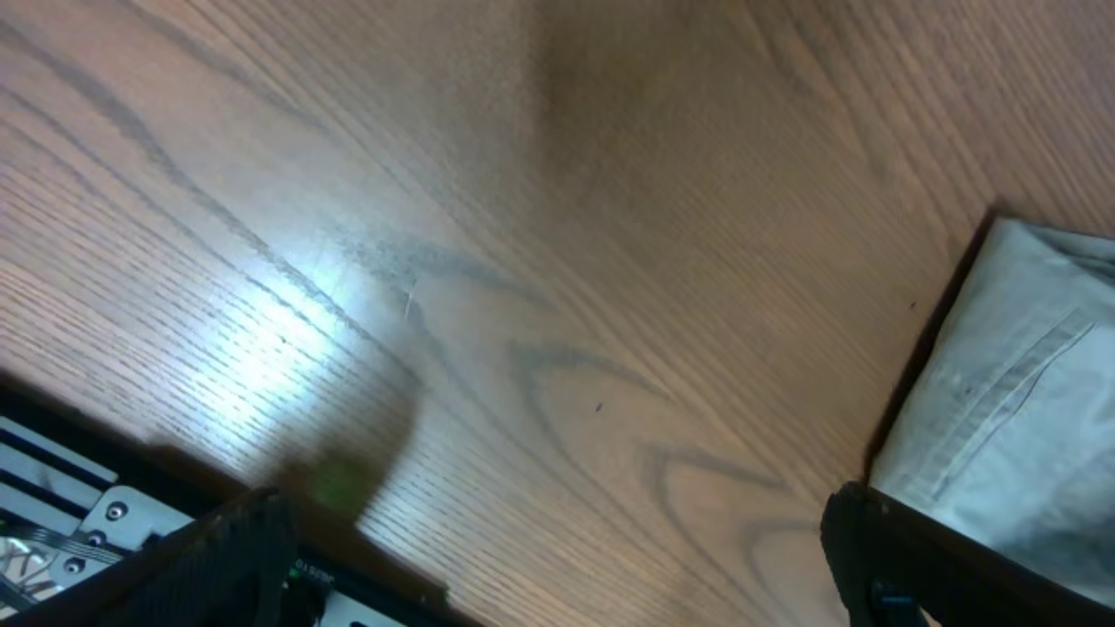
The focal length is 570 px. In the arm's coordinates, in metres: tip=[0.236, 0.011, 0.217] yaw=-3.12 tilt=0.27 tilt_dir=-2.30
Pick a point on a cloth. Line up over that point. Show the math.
Cloth: pixel (997, 458)
Going straight down, the gripper lands at: (482, 270)
Offset right in the picture: about 0.308 m
Offset up in the picture: about -0.114 m
Picture right, in the arm's axes = (cos(yaw), sin(yaw)) = (cos(-3.12), sin(-3.12)) = (-1.000, -0.022)
Picture up, in the arm's axes = (-sin(yaw), cos(yaw)) = (0.022, -1.000)
Move = offset right * picture right + offset up * picture up = 0.308 * (-1.000, -0.022) + (-0.114) * (0.022, -1.000) = (-0.311, 0.107) m
Goal = tip + move = (0.236, 0.011) + (-0.311, 0.107) = (-0.075, 0.118) m
Length of the move = sqrt((-0.311)^2 + 0.107^2) = 0.329 m
Lined up before moving (within 0.02 m)? 0.329 >= 0.02, so no
